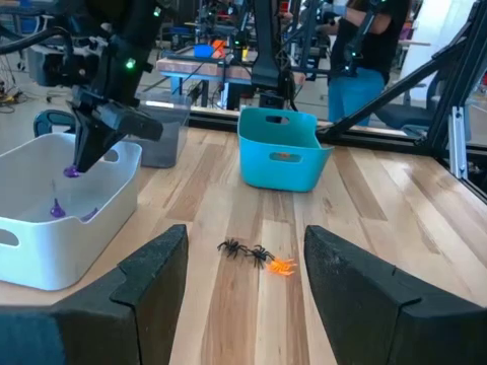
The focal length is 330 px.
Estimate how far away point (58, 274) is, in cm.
29.5
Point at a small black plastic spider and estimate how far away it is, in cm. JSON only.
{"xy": [233, 247], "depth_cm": 38.1}
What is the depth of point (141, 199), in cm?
46.1
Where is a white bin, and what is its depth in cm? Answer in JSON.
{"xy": [21, 247], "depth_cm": 27.5}
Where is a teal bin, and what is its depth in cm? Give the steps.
Position in the image: (283, 155)
Opposite edges: (240, 145), (329, 155)
Apparent size = √((329 − 240)² + (155 − 145)²) = 90 px
Real size ≈ 12.8 cm
Distance = focal length × real size / apparent size = 330 × 12.8 / 90 = 46.9 cm
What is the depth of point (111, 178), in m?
0.45
